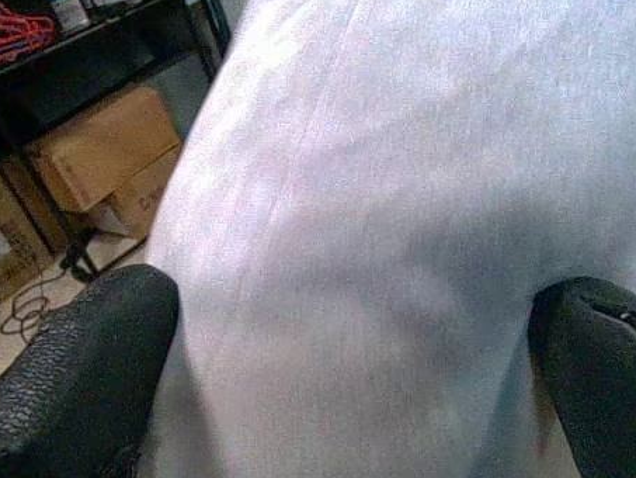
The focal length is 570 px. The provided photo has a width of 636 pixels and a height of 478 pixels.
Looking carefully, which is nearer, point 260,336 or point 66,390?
point 66,390

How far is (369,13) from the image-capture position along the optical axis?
0.105m

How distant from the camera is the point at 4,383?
2.52 inches

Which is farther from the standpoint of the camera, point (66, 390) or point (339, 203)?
point (339, 203)

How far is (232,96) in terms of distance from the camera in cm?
11.3

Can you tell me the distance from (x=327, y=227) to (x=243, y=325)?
0.021 metres

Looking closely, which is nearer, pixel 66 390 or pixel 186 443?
pixel 66 390

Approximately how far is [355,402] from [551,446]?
0.040 m

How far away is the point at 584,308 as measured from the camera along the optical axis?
8.2cm

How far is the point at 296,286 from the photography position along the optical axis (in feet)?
0.296

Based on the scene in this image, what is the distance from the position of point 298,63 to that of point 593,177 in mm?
55

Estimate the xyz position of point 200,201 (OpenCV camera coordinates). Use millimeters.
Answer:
(-22, -7, 105)

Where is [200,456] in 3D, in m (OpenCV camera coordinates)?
(-0.018, 0.034, 0.088)

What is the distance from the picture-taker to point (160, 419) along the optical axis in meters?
0.091

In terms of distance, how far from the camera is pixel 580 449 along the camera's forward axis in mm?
83

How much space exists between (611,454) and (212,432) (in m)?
0.057

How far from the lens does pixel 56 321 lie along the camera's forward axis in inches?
3.02

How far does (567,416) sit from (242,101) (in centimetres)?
7.8

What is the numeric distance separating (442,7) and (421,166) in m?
0.031

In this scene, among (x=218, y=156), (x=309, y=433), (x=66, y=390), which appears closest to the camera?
(x=66, y=390)

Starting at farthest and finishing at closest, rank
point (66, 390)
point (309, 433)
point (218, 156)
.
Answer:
point (218, 156), point (309, 433), point (66, 390)

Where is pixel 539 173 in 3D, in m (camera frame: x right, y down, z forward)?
(0.034, -0.010, 0.089)

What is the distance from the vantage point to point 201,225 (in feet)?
0.337
